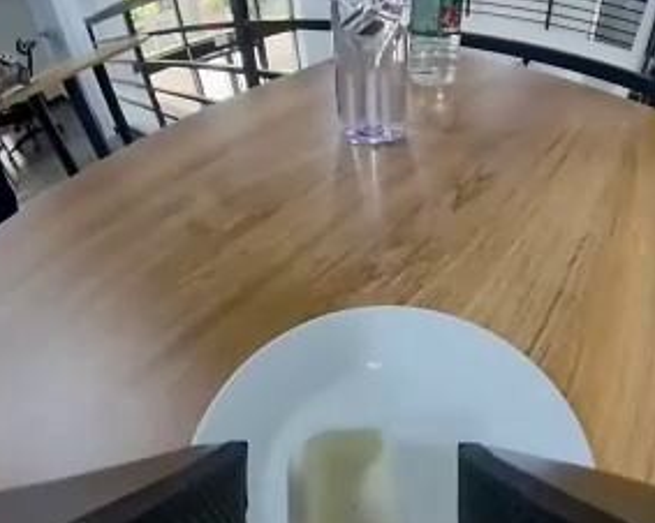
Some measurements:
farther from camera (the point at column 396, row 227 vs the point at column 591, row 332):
the point at column 396, row 227
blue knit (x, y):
not in frame
